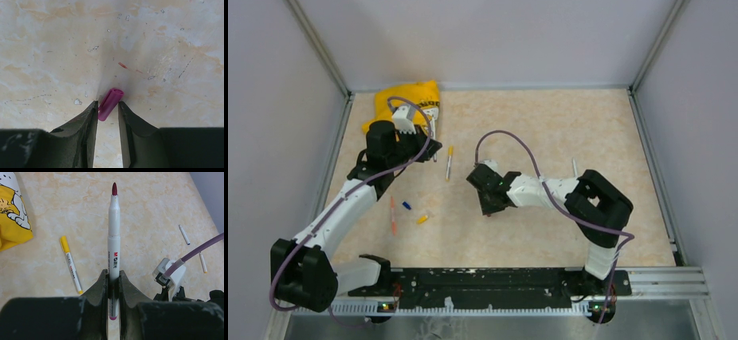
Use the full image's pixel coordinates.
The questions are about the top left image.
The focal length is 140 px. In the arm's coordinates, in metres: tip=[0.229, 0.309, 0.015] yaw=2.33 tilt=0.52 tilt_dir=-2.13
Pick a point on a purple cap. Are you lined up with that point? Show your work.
Purple cap: at (110, 101)
Where the gripper would land: (108, 103)
Error right in the image ≈ 0.003 m
Error up in the image ≈ 0.006 m
Image right, in the arm's axes = (cos(yaw), sin(yaw)) = (cos(2.33), sin(2.33)) = (-0.688, 0.725)
Image up, in the arm's axes = (-sin(yaw), cos(yaw)) = (-0.725, -0.688)
Move = error right × image right + error up × image up = 0.003 × (-0.688, 0.725) + 0.006 × (-0.725, -0.688) = (-0.006, -0.002) m
Target = tip + move = (0.229, 0.309) + (-0.006, -0.002) = (0.223, 0.307) m
Distance to move = √((-0.006)² + (-0.002)²) = 0.006 m
Lined up (within 0.02 m)? 0.006 < 0.02, so yes
